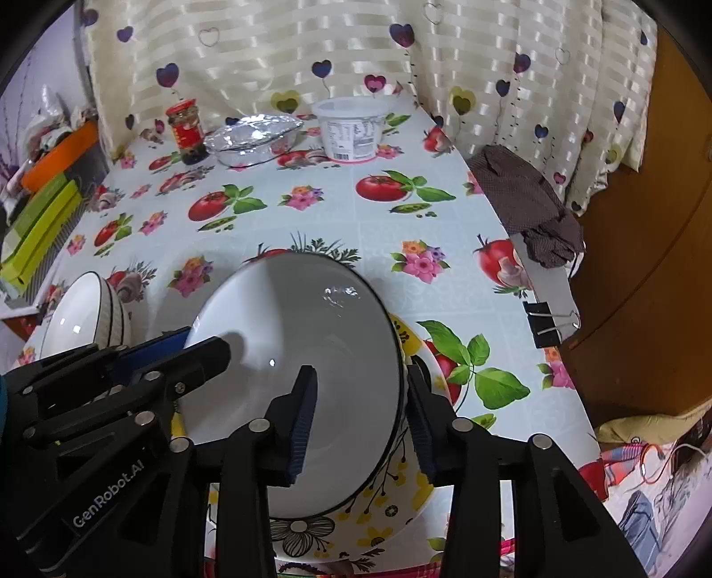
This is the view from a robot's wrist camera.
**How do the brown cloth at x=530, y=200 and the flowered plate at x=383, y=503 compare, which is closer to the camera?
a: the flowered plate
b: the brown cloth**
a

**How much farther away does point x=487, y=247 sit than the binder clip at x=545, y=325?
a: 5.8cm
b: 2.9cm**
a

**Is point x=397, y=493 in front of point x=276, y=105, as seen from the camera?
a: Yes
b: No**
a

**please estimate depth for point x=288, y=301
a: 13.7cm
b: 29.2cm
c: 62.5cm
d: 133.6cm**
a

**Depth to point x=551, y=316, please.
a: 11.5cm
b: 22.3cm**
b

